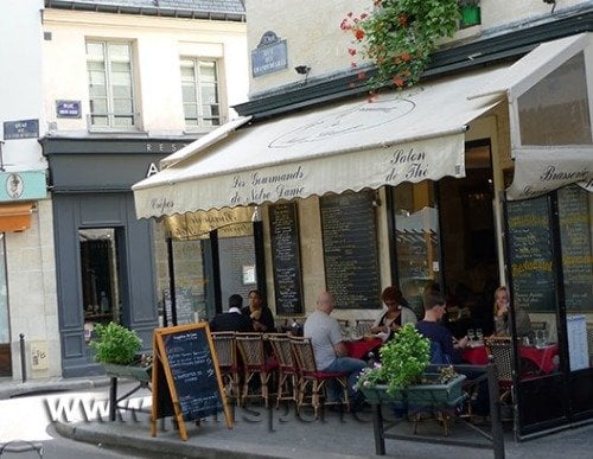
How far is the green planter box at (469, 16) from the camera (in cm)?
1105.1
